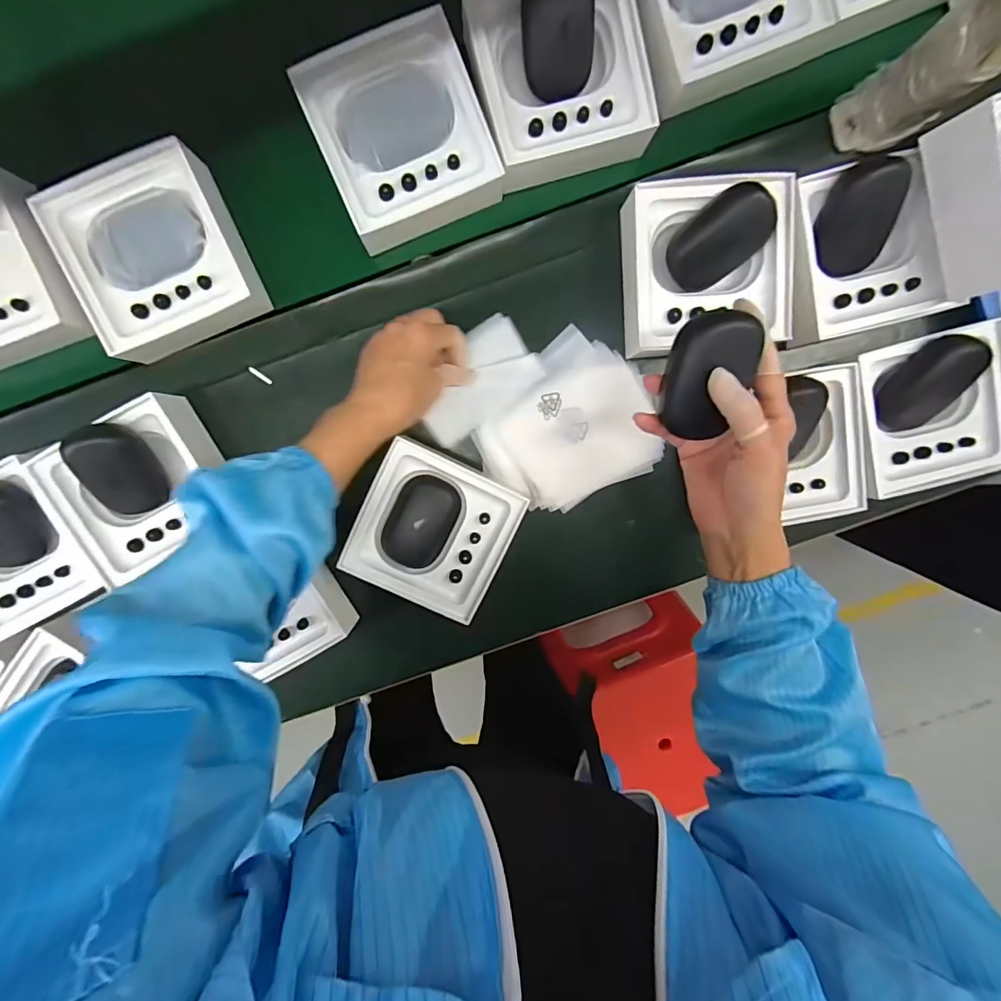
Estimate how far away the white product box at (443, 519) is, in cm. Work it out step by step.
Opposite edges: (364, 500), (502, 561)
Real span ≈ 14.6 cm
Span in the image = √((502 − 364)² + (561 − 500)²) = 151 px
Focal length ≈ 470 px
Depth = focal length × real span / span in the image = 470 × 14.6 / 151 = 45.4 cm
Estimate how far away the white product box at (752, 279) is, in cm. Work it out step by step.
Opposite edges: (660, 179), (660, 357)
Real span ≈ 15.5 cm
Span in the image = 357 − 179 = 178 px
Depth = focal length × real span / span in the image = 470 × 15.5 / 178 = 40.9 cm
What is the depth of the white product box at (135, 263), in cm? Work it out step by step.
Opposite edges: (108, 160), (194, 345)
Real span ≈ 17.8 cm
Span in the image = √((194 − 108)² + (345 − 160)²) = 204 px
Depth = focal length × real span / span in the image = 470 × 17.8 / 204 = 41.0 cm
